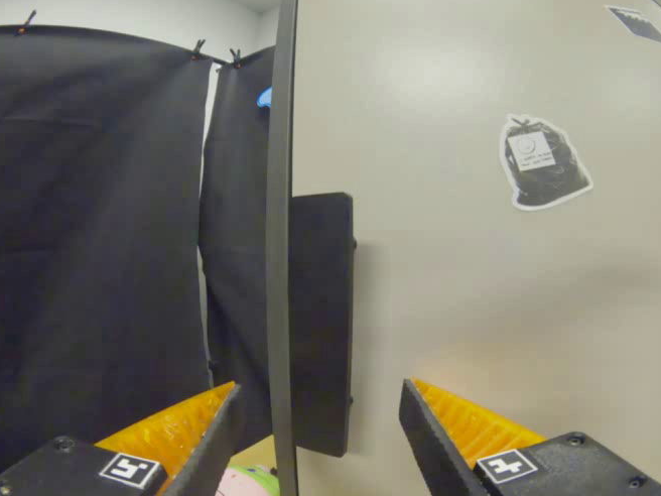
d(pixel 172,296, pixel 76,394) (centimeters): 44.7
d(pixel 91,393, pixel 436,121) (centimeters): 97.7
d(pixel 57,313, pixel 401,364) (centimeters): 84.3
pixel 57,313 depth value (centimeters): 57.9
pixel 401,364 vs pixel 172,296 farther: pixel 172,296
